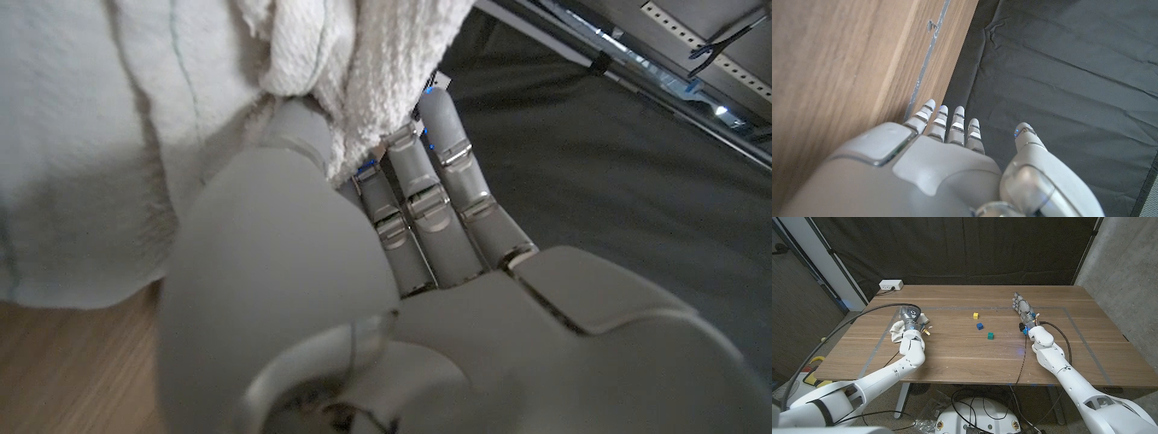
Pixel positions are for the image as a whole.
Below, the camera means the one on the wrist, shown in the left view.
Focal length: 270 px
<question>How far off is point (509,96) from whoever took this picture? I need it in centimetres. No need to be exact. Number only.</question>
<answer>57</answer>
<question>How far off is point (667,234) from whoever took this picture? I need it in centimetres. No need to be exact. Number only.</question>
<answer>49</answer>
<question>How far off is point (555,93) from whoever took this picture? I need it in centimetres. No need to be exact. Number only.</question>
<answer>55</answer>
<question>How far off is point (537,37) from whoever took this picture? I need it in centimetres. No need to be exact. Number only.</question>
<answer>54</answer>
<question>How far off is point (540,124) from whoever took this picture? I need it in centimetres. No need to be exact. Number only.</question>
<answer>56</answer>
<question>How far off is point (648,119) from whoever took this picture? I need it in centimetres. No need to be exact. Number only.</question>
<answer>51</answer>
